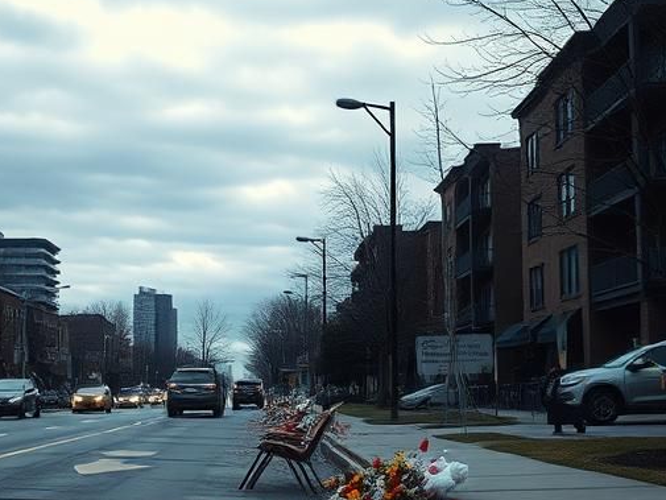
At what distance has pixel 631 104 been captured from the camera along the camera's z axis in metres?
16.2

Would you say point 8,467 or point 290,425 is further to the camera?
point 290,425

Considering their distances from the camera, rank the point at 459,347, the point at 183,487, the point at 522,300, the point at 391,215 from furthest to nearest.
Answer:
the point at 522,300
the point at 391,215
the point at 459,347
the point at 183,487

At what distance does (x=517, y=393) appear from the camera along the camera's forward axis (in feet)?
142

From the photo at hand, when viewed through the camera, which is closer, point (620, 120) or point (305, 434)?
point (305, 434)

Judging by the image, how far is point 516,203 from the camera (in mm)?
54195

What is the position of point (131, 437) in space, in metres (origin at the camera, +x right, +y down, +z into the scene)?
(-4.99, 4.65, 28.66)

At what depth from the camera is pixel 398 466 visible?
12110 millimetres

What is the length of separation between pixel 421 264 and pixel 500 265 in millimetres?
6524

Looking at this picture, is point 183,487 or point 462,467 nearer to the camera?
point 462,467

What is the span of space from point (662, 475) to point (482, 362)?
54.6 feet

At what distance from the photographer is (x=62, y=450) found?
72.8 ft

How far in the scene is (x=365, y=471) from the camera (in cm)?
1304

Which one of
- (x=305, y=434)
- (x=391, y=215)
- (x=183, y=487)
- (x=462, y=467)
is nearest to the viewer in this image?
(x=462, y=467)

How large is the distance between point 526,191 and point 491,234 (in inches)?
588

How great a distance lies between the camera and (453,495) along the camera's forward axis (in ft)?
42.3

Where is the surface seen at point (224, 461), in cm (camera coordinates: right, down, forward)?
(-194, 381, 2097)

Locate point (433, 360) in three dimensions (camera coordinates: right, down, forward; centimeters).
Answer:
(247, 277, 2961)

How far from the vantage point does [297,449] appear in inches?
597

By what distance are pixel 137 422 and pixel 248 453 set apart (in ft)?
59.1

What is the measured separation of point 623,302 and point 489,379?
63.3 feet

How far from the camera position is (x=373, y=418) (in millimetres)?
39086

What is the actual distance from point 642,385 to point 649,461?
11.9 meters
